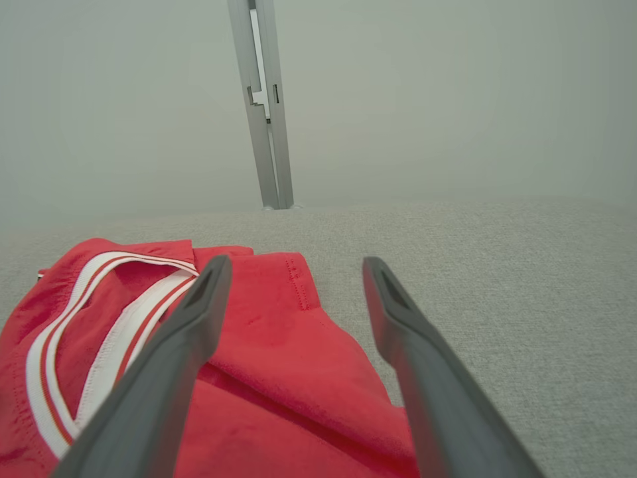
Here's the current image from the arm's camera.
Estimate depth: the spot at pixel <496, 174>.
[A] 1339mm [B] 389mm [C] 722mm
Answer:
C
Less than 410mm between the lens and the spot at pixel <322, 289>?
[A] Yes [B] No
Answer:
A
Which of the spot at pixel <112, 362> and the spot at pixel <249, 112> is at the greater distance from the camera?
[A] the spot at pixel <112, 362> [B] the spot at pixel <249, 112>
Answer:
B
